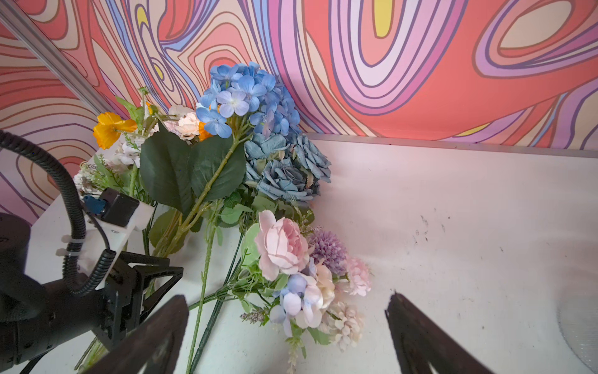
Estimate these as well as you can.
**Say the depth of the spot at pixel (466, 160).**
The camera is 39.0 centimeters from the spot at pixel (466, 160).

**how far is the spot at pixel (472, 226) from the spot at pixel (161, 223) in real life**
Just about 50.2 centimeters.

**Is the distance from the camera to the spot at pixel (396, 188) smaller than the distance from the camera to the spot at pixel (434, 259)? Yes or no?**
no

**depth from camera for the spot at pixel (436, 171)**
It's about 38.8 centimeters away.

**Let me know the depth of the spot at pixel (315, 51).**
I'd say 37.8 centimeters.

